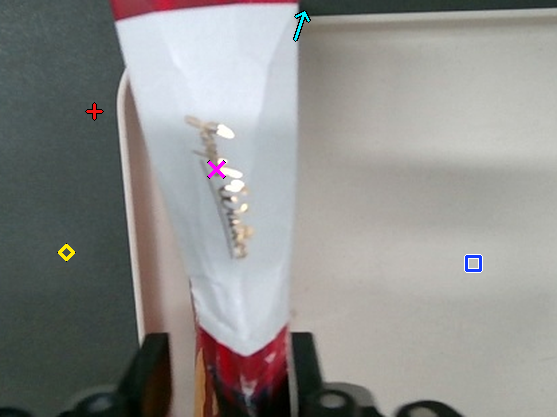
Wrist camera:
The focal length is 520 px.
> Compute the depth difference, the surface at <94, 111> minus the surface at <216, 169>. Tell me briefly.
It's 0.114 m farther away.
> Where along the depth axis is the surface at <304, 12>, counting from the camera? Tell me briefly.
About 0.218 m.
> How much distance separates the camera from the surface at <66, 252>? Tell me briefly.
Somewhere near 0.228 m.
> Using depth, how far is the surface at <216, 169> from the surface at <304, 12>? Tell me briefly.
0.138 m
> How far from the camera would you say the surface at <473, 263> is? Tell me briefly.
Roughly 0.246 m.
